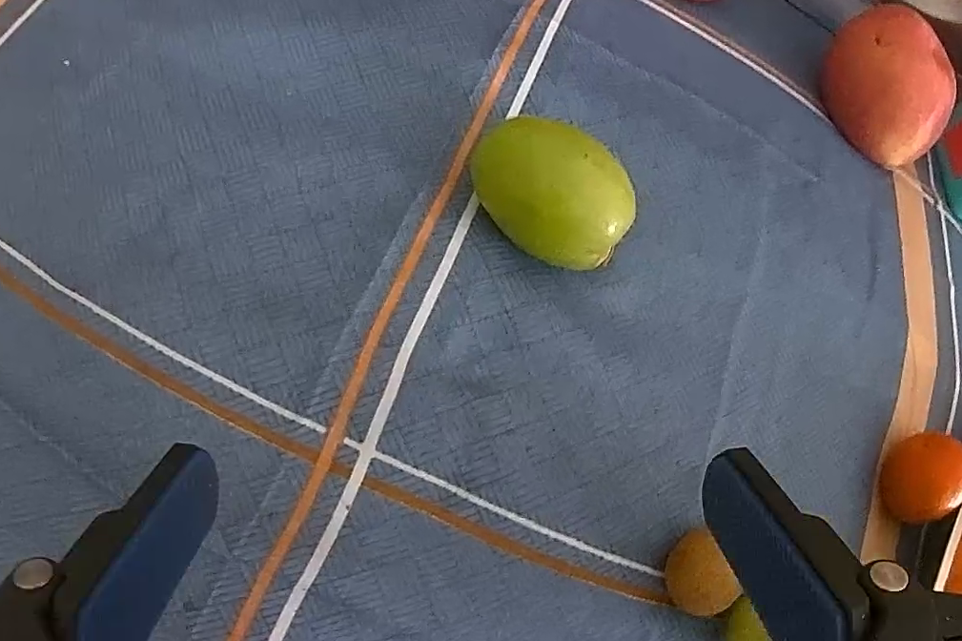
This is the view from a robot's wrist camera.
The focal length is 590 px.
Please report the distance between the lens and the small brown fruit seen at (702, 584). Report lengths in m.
Close to 0.135 m.

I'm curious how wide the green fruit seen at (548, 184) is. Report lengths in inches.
I'd estimate 1.9 in.

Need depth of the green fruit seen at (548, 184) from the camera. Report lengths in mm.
Depth: 155 mm.

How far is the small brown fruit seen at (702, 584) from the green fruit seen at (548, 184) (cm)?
About 11.9 cm.

